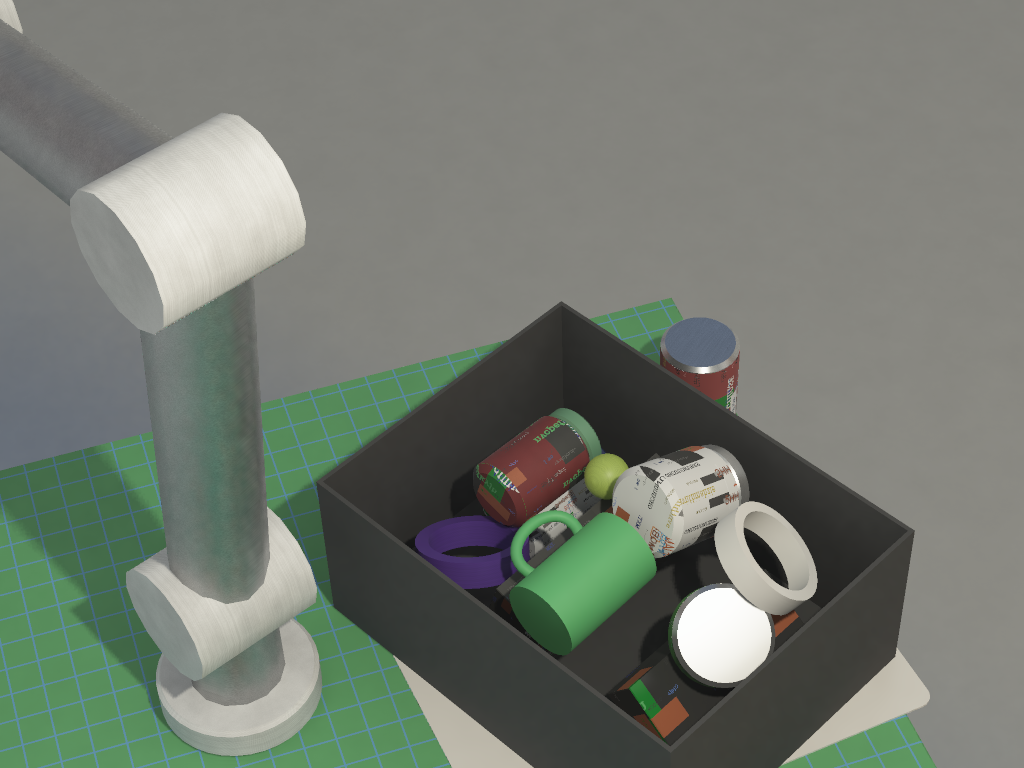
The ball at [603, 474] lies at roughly 1.90m from the camera.
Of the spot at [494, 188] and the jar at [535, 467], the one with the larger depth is the spot at [494, 188].
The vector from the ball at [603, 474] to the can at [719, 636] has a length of 0.18m.
